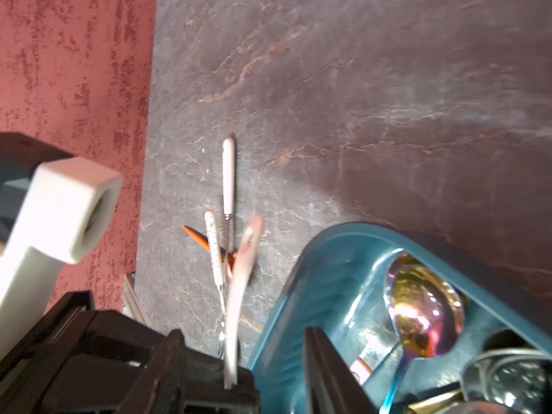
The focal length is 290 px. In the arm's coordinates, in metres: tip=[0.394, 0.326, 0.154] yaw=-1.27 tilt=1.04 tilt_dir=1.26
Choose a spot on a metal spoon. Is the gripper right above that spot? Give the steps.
Metal spoon: pixel (426, 310)
Going straight down, the gripper lands at: (409, 287)
Offset right in the image ≈ 0.008 m
Offset up in the image ≈ -0.010 m
Image right, in the arm's axes = (cos(yaw), sin(yaw)) = (cos(-1.27), sin(-1.27)) = (0.296, -0.955)
Image up, in the arm's axes = (-sin(yaw), cos(yaw)) = (0.955, 0.296)
Move = offset right × image right + offset up × image up = 0.008 × (0.296, -0.955) + (-0.010) × (0.955, 0.296) = (-0.007, -0.011) m
Target = tip + move = (0.394, 0.326) + (-0.007, -0.011) = (0.387, 0.315) m
Length of the move = √((-0.007)² + (-0.011)²) = 0.013 m
Lined up (within 0.02 m)? 0.013 < 0.02, so yes
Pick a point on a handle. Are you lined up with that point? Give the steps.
Handle: pixel (229, 151)
Going straight down, the gripper lands at: (409, 287)
Offset right in the image ≈ -0.199 m
Offset up in the image ≈ 0.095 m
Image right, in the arm's axes = (cos(yaw), sin(yaw)) = (cos(-1.27), sin(-1.27)) = (0.296, -0.955)
Image up, in the arm's axes = (-sin(yaw), cos(yaw)) = (0.955, 0.296)
Move = offset right × image right + offset up × image up = -0.199 × (0.296, -0.955) + 0.095 × (0.955, 0.296) = (0.032, 0.218) m
Target = tip + move = (0.394, 0.326) + (0.032, 0.218) = (0.426, 0.544) m
Length of the move = √(0.032² + 0.218²) = 0.220 m
Lined up (within 0.02 m)? 0.220 ≥ 0.02, so no
